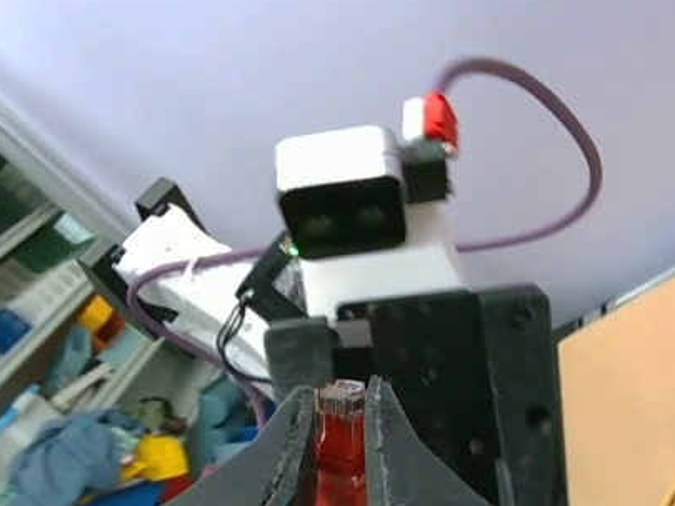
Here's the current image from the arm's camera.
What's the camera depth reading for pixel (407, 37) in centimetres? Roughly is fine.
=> 63
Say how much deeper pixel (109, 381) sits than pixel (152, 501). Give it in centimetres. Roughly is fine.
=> 53
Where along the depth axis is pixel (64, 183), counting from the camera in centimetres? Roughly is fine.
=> 76
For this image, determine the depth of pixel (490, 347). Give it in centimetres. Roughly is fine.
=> 21
